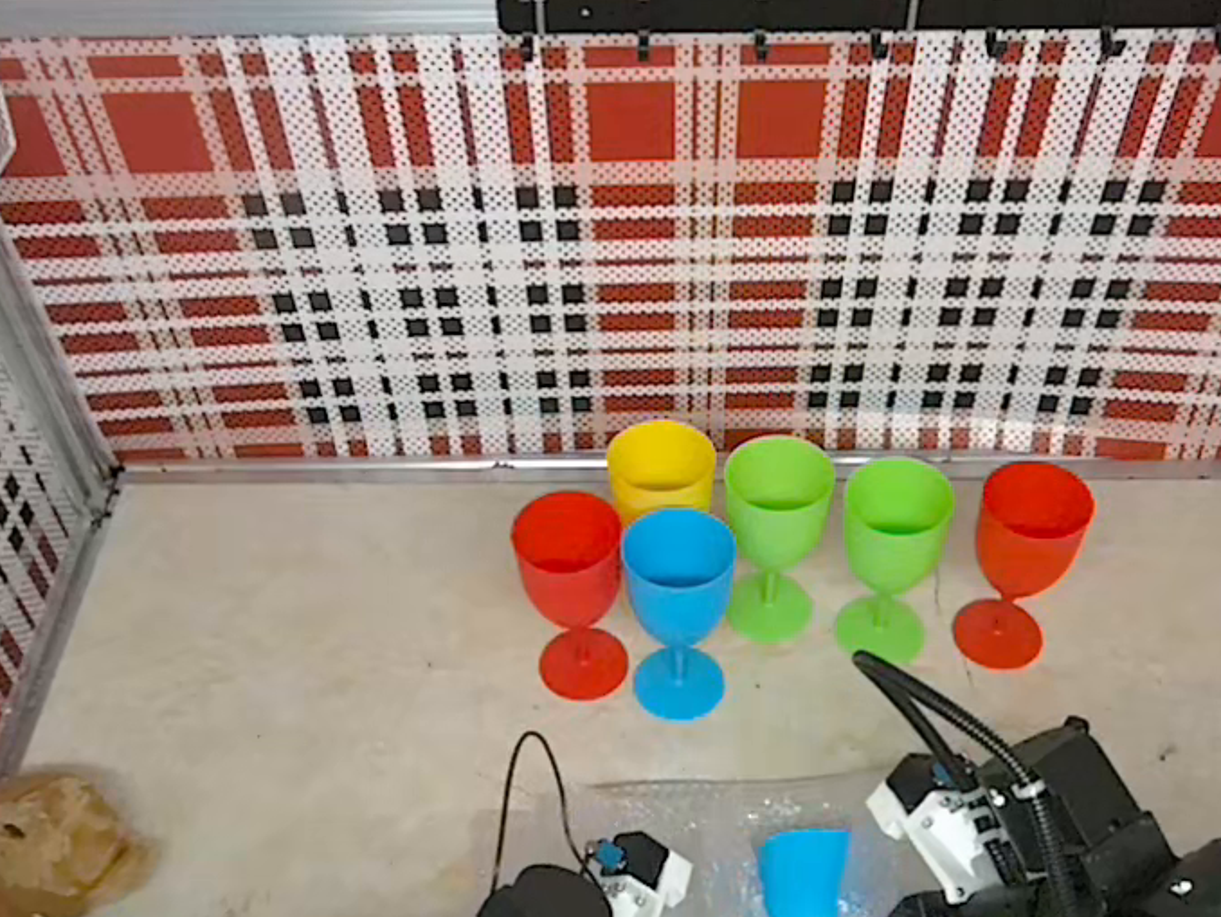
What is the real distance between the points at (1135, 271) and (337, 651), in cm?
75.4
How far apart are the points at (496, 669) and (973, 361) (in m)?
0.523
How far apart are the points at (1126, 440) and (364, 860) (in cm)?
80.4
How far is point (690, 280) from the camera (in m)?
1.141
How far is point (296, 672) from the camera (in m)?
1.078
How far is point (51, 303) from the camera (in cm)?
113.1
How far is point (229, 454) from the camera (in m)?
1.279
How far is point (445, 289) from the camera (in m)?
1.140
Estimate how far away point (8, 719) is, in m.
1.123
